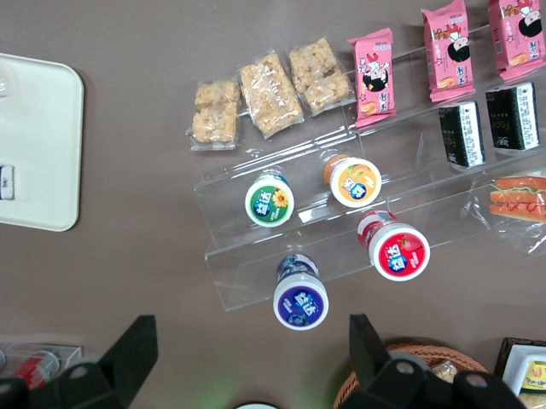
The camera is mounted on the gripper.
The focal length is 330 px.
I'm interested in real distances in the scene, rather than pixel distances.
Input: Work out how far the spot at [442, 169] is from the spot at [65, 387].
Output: Roughly 21.8 inches
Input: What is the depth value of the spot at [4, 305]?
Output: Roughly 22.9 inches
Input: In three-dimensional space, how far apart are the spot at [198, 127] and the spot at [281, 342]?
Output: Roughly 15.7 inches
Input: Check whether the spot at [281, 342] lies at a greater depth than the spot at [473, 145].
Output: Yep
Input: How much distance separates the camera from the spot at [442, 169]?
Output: Roughly 20.7 inches
